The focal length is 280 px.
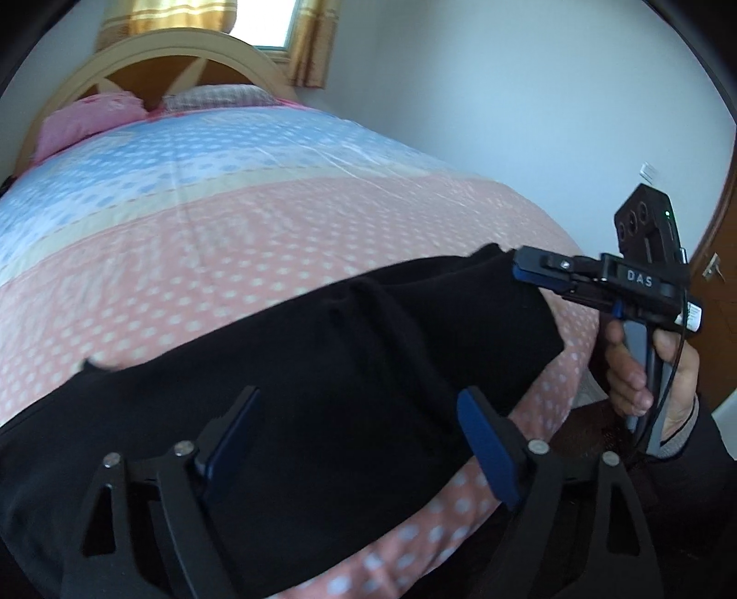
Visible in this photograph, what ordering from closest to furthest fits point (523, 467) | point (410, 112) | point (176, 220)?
point (523, 467) < point (176, 220) < point (410, 112)

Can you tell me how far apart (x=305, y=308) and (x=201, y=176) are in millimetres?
352

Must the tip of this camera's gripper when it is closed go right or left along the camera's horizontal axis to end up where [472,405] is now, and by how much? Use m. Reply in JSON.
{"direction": "right", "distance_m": 0.042}

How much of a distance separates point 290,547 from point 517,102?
68.00 inches

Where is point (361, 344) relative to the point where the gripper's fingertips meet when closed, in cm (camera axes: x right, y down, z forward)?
(0.2, -1.5, 5.4)

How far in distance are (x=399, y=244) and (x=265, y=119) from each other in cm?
86.3

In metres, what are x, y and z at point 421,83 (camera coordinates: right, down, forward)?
(0.410, -1.523, 1.358)

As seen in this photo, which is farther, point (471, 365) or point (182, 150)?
point (182, 150)

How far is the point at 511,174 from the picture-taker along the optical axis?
1197mm

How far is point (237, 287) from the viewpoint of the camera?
22.0 cm

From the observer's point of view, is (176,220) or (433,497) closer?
(433,497)

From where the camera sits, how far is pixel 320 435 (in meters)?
0.145

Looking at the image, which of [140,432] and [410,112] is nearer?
[140,432]

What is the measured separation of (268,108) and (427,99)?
1037 millimetres

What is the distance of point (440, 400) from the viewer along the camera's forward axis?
0.537 feet

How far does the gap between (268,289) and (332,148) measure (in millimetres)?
513

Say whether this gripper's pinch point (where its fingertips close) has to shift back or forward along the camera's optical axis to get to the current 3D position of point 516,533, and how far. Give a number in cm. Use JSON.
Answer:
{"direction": "back", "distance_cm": 9.2}

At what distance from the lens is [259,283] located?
0.742 ft

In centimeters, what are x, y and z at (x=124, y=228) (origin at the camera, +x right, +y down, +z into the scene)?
(-29.0, -10.6, 24.6)

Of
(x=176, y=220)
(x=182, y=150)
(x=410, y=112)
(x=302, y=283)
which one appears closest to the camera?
(x=302, y=283)

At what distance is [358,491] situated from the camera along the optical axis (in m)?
0.128

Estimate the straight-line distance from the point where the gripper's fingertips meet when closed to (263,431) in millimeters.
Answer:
61

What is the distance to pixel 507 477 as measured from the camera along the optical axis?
6.2 cm

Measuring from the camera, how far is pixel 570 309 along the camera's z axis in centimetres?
30.5

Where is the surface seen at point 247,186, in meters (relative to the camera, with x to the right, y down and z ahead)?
(-0.163, -0.186, 0.358)

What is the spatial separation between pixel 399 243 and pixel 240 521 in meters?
0.290

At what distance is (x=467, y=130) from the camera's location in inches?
50.92
